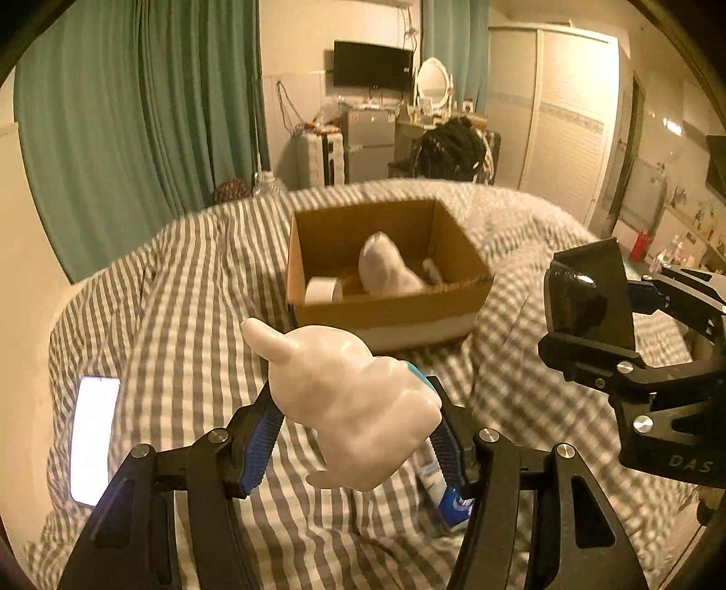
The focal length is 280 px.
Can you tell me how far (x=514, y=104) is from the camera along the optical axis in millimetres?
1843

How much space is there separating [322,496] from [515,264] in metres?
0.402

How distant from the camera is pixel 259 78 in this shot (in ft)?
4.898

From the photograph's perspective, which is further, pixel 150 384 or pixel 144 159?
pixel 144 159

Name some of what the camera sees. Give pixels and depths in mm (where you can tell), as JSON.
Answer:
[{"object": "white tape roll", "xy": [323, 289], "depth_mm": 305}, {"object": "grey checked bedspread", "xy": [191, 290], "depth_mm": 303}, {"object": "lit phone", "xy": [93, 435]}, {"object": "open cardboard box", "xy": [390, 313], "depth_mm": 275}]

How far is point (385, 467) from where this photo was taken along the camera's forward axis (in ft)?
0.246

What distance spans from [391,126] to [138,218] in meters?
1.868

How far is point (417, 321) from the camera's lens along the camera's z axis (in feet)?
0.956

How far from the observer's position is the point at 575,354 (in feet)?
0.307

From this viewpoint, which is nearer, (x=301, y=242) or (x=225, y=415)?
(x=225, y=415)

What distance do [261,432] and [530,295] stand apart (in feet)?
1.156

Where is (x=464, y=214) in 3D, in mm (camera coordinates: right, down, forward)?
(266, -225, 592)

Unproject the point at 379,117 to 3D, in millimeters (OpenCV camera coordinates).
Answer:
(206, -1447, 1721)

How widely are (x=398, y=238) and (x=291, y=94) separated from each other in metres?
2.082

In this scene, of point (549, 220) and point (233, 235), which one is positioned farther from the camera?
point (549, 220)

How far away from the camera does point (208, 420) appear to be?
0.200 meters

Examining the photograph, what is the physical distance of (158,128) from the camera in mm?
1370

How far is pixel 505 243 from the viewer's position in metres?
0.440
